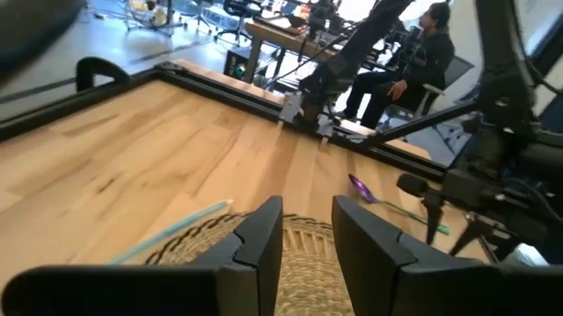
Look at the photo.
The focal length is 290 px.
I need to know whether the light blue straw at pixel (209, 210) is less than 14cm from the hand's fingertips. Format: JSON -> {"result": false}
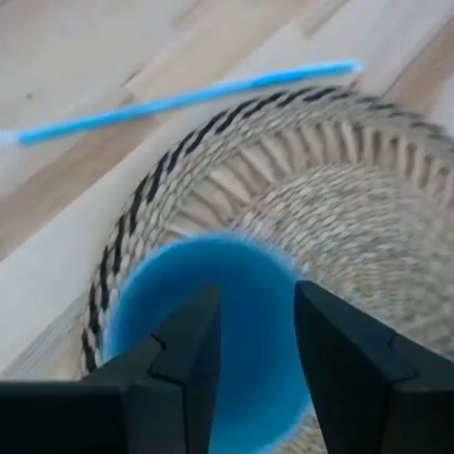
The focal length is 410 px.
I need to know whether the slim blue utensil at pixel (9, 138) is less than 8.9cm from the hand's fingertips. Format: JSON -> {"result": false}
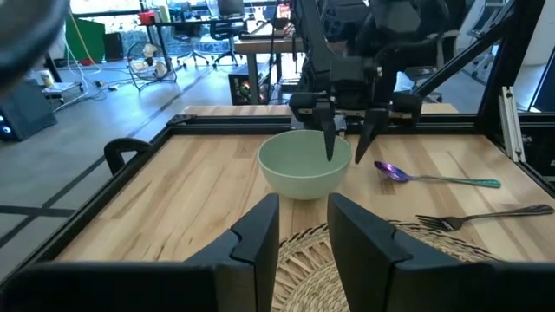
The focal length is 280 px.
I need to know whether the metal fork at pixel (449, 224) is less than 25cm from the hand's fingertips. Format: JSON -> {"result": false}
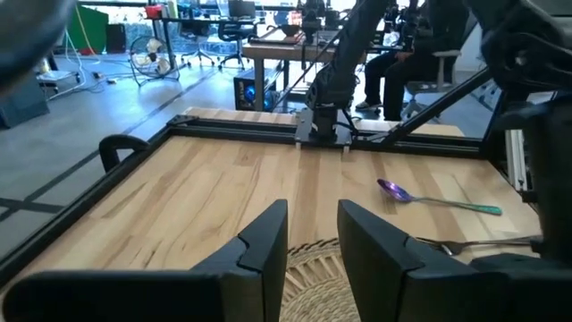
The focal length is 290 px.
I need to know whether the metal fork at pixel (451, 247) is less than 20cm from the hand's fingertips. Format: JSON -> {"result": false}
